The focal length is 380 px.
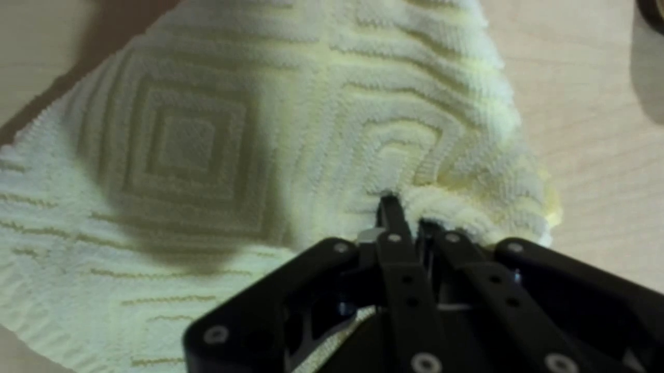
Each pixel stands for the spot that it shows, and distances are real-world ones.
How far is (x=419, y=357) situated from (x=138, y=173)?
135 millimetres

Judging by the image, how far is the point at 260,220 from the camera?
6.49 inches

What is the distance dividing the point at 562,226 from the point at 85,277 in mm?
226

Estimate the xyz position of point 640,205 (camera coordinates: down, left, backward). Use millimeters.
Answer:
(9, -157, -196)

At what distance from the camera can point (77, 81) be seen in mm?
160

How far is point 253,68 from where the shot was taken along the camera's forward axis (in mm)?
151

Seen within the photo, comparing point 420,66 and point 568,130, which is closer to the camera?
point 420,66

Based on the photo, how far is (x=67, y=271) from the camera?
0.533 ft

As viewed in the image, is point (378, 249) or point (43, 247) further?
point (43, 247)

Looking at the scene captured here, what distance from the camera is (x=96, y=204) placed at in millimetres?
159

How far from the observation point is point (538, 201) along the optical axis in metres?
0.149

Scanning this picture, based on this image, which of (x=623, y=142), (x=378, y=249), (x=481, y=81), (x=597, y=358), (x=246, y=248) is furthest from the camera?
(x=623, y=142)

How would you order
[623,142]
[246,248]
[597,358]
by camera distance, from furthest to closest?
[623,142], [246,248], [597,358]

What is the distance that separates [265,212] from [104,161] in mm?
68

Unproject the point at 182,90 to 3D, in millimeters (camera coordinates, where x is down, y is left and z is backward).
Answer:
(-39, 60, -152)

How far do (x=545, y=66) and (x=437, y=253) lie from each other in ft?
0.363

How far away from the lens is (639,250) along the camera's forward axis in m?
0.200

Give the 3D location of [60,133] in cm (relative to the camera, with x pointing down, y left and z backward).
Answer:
(-2.1, 10.9, -15.2)

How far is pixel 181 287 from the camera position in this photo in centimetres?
16.9

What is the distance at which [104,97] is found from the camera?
5.91 inches

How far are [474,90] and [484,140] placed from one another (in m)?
0.020

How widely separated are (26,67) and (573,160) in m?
0.249

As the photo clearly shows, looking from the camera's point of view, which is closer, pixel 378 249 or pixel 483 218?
pixel 378 249
